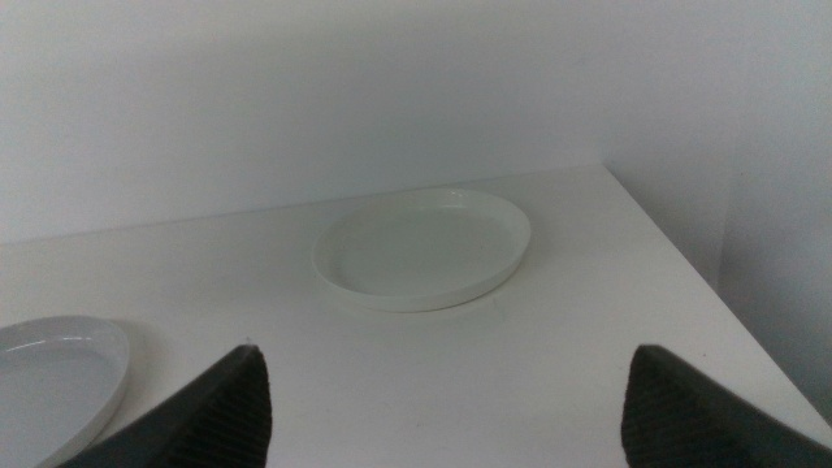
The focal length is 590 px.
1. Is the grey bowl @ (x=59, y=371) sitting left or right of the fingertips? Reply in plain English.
For the grey bowl @ (x=59, y=371), it's left.
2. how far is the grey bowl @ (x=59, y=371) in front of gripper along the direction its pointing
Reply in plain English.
Approx. 24.7 centimeters.
